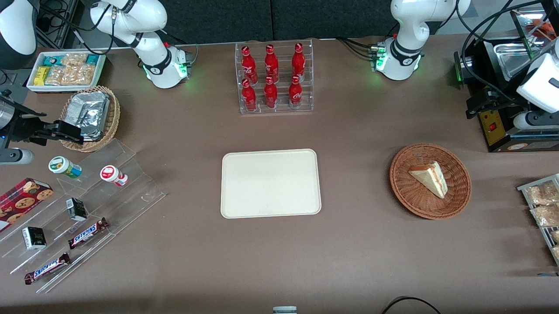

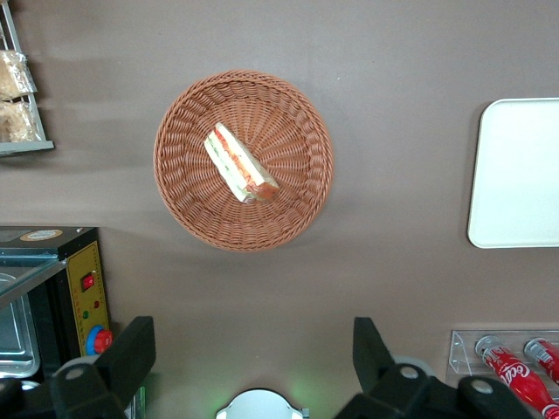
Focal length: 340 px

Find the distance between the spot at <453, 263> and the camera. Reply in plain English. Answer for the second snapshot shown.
Looks like 64.8 cm.
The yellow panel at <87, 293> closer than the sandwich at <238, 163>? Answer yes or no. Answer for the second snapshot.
no
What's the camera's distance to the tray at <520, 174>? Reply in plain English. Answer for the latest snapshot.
It's about 60.1 cm away.
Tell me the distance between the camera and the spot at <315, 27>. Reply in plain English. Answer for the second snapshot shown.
Around 54.8 cm.
